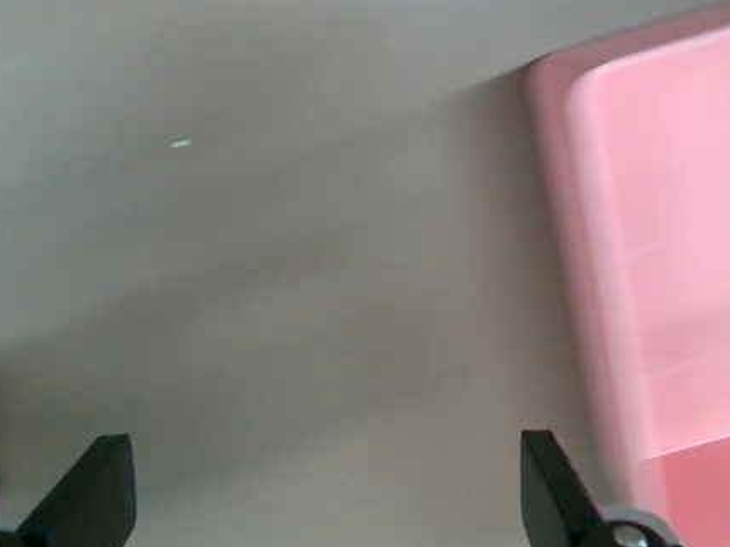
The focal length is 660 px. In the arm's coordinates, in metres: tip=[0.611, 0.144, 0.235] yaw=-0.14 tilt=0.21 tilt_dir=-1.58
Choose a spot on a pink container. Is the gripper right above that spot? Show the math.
Pink container: at (727, 143)
Going straight down, the gripper lands at: (338, 181)
Gap right in the picture ≈ 0.234 m
Gap up in the picture ≈ 0.019 m
Picture right, in the arm's axes = (cos(yaw), sin(yaw)) = (cos(-0.14), sin(-0.14)) = (0.990, -0.140)
Picture up, in the arm's axes = (-sin(yaw), cos(yaw)) = (0.140, 0.990)
Move = gap right * picture right + gap up * picture up = 0.234 * (0.990, -0.140) + 0.019 * (0.140, 0.990) = (0.234, -0.014) m
New position = tip + move = (0.611, 0.144) + (0.234, -0.014) = (0.845, 0.130) m
Length of the move = sqrt(0.234^2 + (-0.014)^2) = 0.234 m
Lined up (within 0.02 m)? 0.234 >= 0.02, so no
